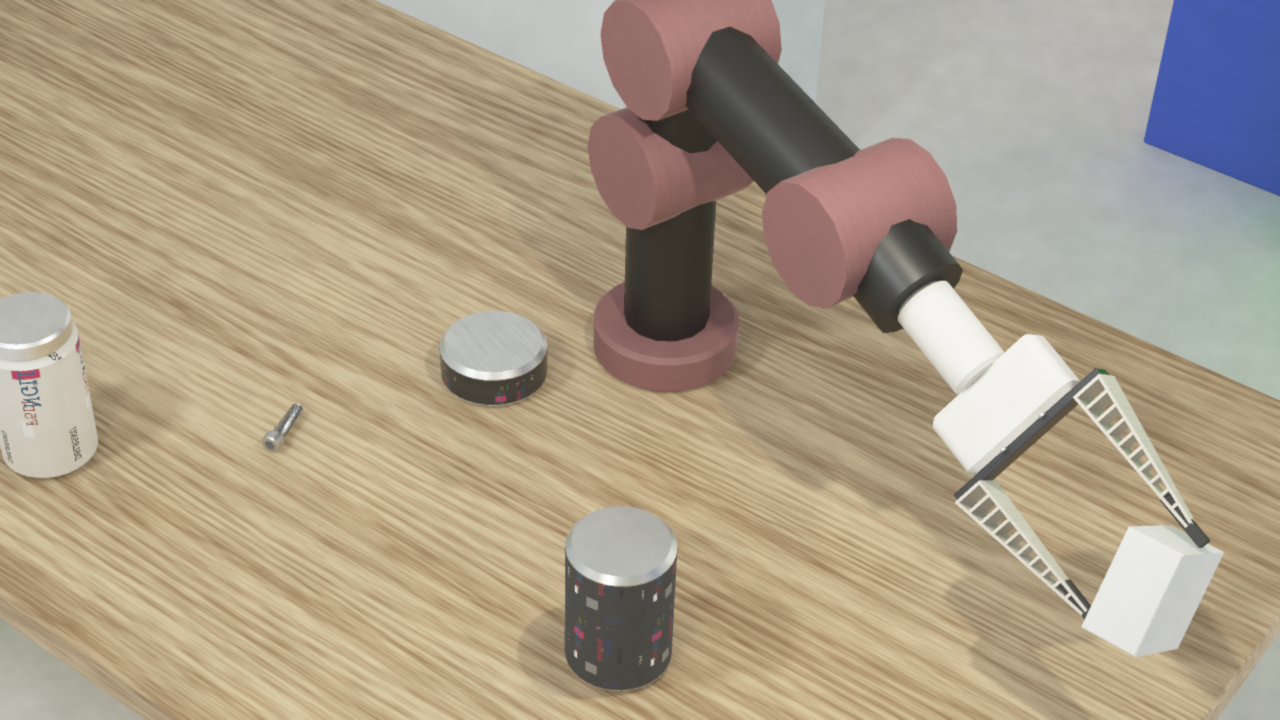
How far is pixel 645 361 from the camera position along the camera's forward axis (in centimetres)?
165.1

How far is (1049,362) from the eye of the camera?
52.35 inches

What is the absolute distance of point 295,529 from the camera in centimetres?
154.2

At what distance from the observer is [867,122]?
331.5cm

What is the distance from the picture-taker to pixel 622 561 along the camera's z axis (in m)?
1.371

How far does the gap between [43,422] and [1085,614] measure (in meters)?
0.756

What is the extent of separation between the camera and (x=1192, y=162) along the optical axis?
325.2 cm

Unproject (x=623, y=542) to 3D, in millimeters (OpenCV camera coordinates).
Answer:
(-11, 120, 1385)

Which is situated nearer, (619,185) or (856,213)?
(856,213)

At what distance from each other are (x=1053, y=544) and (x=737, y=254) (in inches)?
16.23

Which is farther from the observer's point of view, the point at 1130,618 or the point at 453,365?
the point at 453,365

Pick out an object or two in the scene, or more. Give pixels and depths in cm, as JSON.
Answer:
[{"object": "jar", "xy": [43, 388], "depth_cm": 151.7}, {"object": "box", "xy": [1151, 590], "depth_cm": 125.7}]

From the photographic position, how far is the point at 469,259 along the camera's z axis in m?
1.800

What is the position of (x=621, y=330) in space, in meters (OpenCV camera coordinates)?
(-0.015, -0.023, 1.675)

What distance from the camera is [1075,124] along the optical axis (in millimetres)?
3326

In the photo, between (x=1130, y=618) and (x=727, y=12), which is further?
(x=727, y=12)

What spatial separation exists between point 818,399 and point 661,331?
0.136 m

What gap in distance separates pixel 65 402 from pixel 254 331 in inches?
8.50
